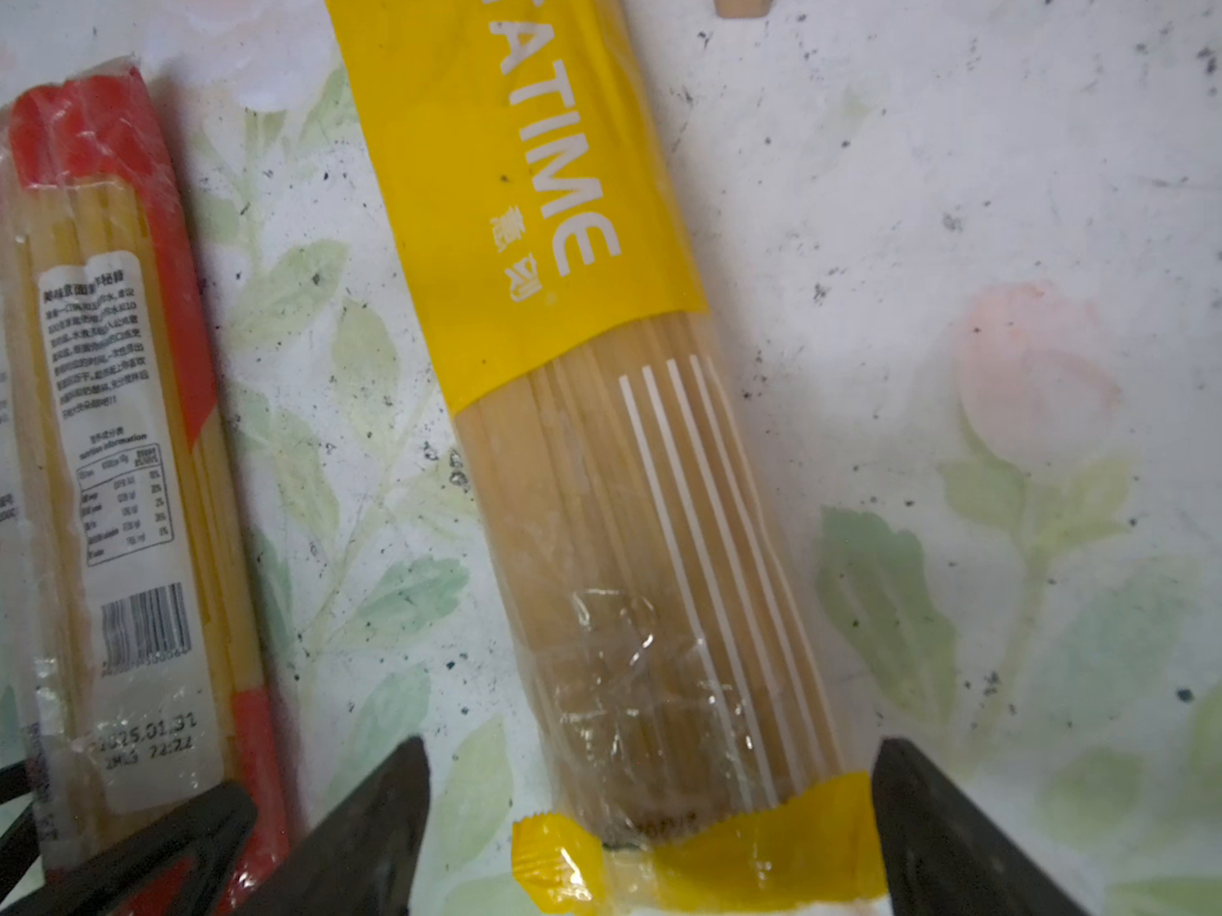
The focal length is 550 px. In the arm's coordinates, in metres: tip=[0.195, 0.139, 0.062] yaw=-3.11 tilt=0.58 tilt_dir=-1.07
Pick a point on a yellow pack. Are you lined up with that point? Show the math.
Yellow pack: pixel (605, 448)
Where the gripper would land: (675, 722)
Error right in the picture ≈ -0.015 m
Error up in the picture ≈ 0.054 m
Picture right, in the arm's axes = (cos(yaw), sin(yaw)) = (cos(-3.11), sin(-3.11)) = (-1.000, -0.032)
Picture up, in the arm's axes = (-sin(yaw), cos(yaw)) = (0.032, -1.000)
Move = error right * picture right + error up * picture up = -0.015 * (-1.000, -0.032) + 0.054 * (0.032, -1.000) = (0.017, -0.054) m
Target = tip + move = (0.195, 0.139) + (0.017, -0.054) = (0.212, 0.085) m
Length of the move = sqrt(0.017^2 + (-0.054)^2) = 0.057 m
Lined up (within 0.02 m)? 0.057 >= 0.02, so no
